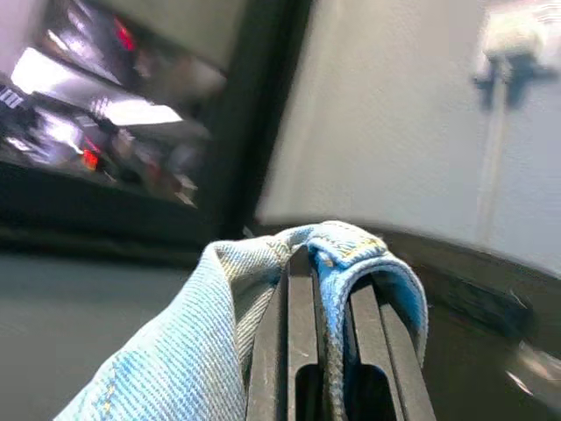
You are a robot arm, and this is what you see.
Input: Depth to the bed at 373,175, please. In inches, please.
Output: bed not found
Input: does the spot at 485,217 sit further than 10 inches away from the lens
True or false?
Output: true
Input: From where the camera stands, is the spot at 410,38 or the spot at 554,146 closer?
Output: the spot at 554,146
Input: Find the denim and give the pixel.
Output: 218,298
